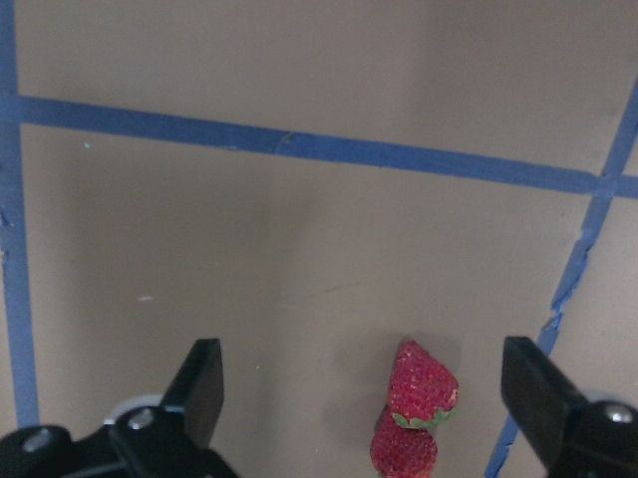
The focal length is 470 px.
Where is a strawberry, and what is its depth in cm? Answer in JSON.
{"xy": [424, 388], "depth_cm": 20.2}
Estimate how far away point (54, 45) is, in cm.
15.9
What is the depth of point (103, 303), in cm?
19.7
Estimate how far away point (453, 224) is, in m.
0.200
